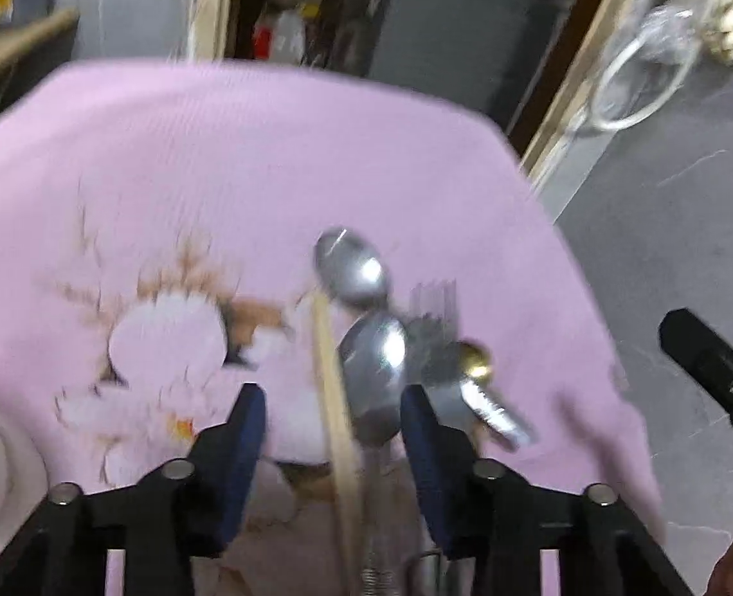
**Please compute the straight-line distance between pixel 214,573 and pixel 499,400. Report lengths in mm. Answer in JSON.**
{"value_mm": 141}

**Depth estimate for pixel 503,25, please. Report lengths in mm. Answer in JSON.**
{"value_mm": 841}

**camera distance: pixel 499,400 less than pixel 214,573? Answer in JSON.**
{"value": false}

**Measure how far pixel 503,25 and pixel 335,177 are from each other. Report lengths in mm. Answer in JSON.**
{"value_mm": 977}

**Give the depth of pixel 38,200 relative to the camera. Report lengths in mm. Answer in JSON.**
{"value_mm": 163}

